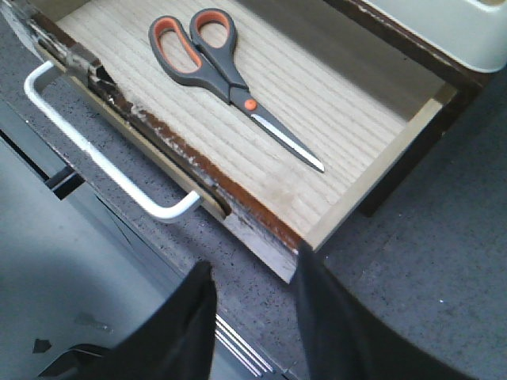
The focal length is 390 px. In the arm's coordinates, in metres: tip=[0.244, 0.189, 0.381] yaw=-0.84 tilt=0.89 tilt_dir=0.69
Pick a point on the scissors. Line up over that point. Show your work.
Scissors: at (218, 68)
Going straight down, the gripper lands at: (248, 351)
Gap right in the image ≈ -0.025 m
Gap up in the image ≈ 0.215 m
Image right, in the arm's axes = (cos(yaw), sin(yaw)) = (cos(-0.84), sin(-0.84)) = (0.667, -0.745)
Image up, in the arm's axes = (-sin(yaw), cos(yaw)) = (0.745, 0.667)
Move = gap right * image right + gap up * image up = -0.025 * (0.667, -0.745) + 0.215 * (0.745, 0.667) = (0.143, 0.162) m
Goal = tip + move = (0.244, 0.189) + (0.143, 0.162) = (0.387, 0.351) m
Length of the move = sqrt(0.143^2 + 0.162^2) = 0.216 m
Lined up before moving (within 0.02 m)? 0.216 >= 0.02, so no
